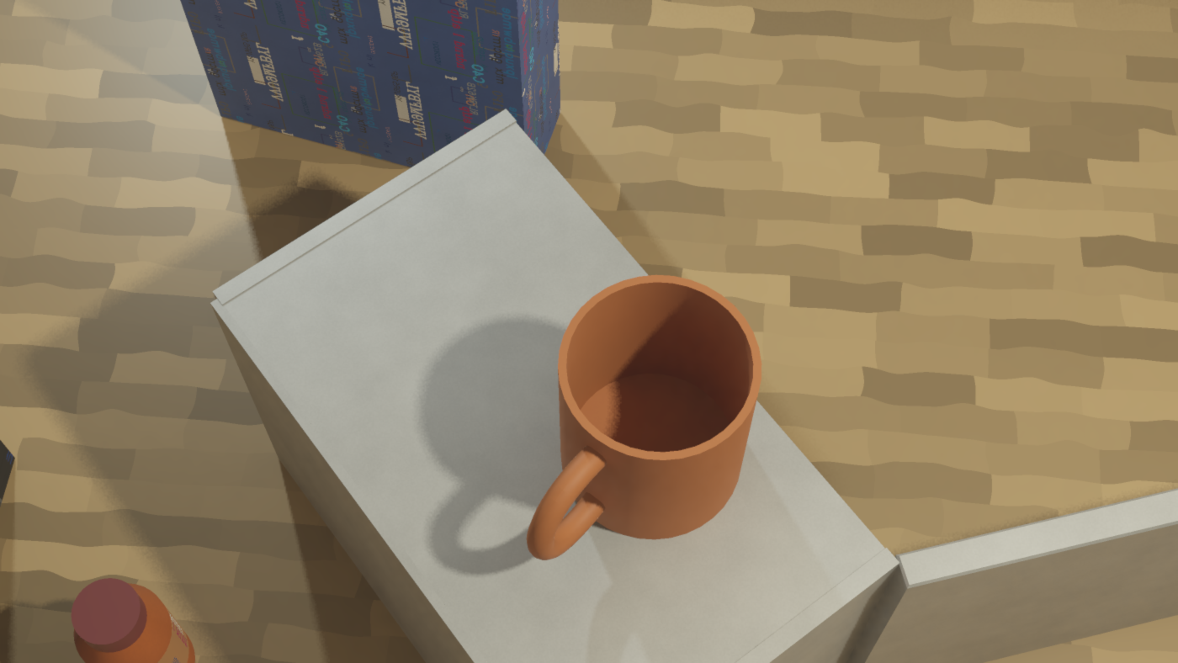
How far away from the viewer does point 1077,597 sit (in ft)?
2.434

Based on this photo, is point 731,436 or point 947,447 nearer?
point 731,436

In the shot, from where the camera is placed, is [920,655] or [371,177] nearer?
[920,655]

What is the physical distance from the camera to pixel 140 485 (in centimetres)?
86.0

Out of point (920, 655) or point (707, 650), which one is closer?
point (707, 650)

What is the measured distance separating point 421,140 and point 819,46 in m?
0.241

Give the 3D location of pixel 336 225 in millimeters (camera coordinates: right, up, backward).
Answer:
(-108, 46, -725)

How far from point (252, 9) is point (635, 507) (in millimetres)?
363

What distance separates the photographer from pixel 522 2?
786mm

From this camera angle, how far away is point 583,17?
98.8 cm

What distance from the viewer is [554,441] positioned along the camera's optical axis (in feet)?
2.237

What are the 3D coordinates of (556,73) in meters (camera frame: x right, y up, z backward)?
(-0.018, 0.139, -0.915)

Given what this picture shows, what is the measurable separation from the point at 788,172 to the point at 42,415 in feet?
1.379

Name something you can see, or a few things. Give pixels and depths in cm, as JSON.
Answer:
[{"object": "mug", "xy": [651, 398], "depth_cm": 68.6}]

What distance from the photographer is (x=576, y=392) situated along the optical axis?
662 mm

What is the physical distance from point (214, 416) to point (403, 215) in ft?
0.689

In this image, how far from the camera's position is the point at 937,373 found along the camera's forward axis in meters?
0.888

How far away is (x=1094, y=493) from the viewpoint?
85.9cm
